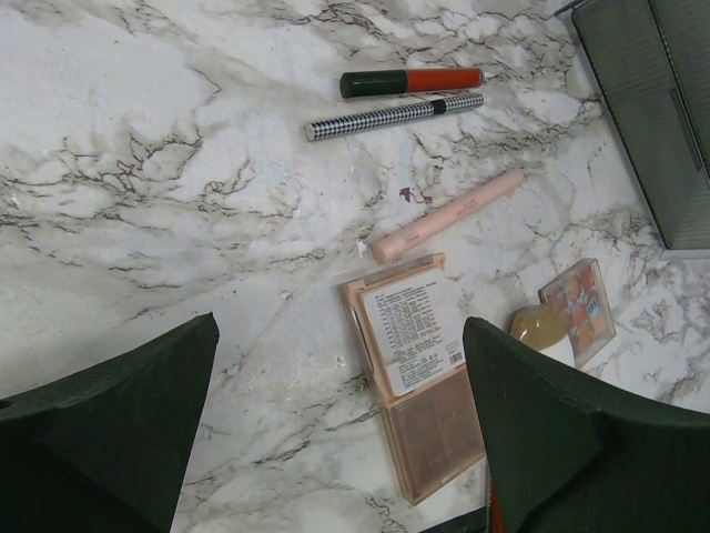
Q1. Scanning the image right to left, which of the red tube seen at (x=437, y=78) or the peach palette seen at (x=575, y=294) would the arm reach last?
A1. The red tube

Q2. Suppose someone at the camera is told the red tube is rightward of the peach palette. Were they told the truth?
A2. No

